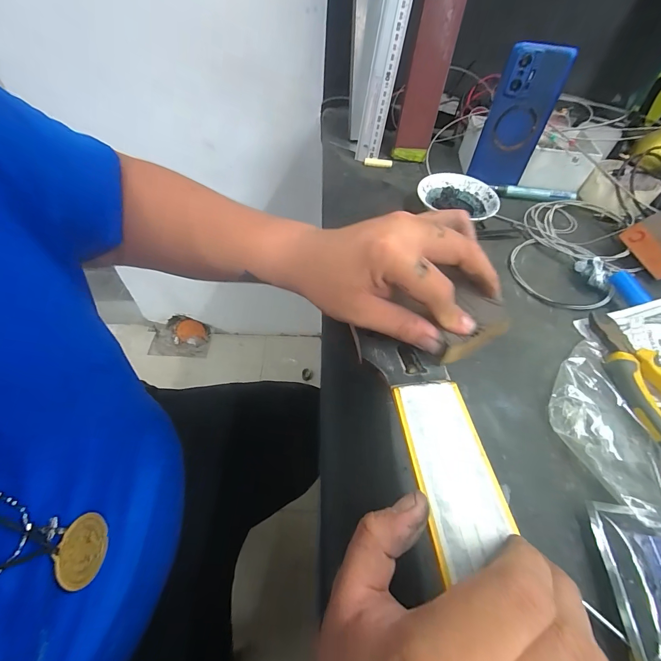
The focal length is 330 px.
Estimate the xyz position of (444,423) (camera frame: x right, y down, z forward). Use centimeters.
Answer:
(7.1, 5.7, 20.4)

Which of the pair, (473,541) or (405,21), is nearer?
(473,541)

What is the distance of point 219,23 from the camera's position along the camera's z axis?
584mm

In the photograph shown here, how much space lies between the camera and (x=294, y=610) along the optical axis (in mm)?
763

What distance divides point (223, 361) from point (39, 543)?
3.226 ft

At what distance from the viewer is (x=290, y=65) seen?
2.009ft

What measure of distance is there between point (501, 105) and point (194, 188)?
40.0 cm

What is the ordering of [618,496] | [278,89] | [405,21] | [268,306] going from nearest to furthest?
[618,496] → [405,21] → [278,89] → [268,306]

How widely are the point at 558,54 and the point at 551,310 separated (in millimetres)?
305

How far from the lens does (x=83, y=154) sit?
0.960 ft

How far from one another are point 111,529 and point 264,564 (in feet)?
2.39

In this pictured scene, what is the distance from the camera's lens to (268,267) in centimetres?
27.8

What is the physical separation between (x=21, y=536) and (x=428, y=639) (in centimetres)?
22.2

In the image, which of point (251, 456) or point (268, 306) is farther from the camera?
point (268, 306)

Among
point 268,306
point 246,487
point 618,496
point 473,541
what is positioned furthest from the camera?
point 268,306

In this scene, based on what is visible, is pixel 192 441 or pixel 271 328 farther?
pixel 271 328

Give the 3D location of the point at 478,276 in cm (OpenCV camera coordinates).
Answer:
(10.8, -4.0, 24.0)

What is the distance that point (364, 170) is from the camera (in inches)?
20.27

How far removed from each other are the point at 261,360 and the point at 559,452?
99.5 cm

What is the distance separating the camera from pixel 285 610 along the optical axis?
2.493 feet

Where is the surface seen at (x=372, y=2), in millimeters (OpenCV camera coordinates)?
(60, -472, 475)

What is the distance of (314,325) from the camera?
3.736 feet

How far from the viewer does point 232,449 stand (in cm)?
53.2
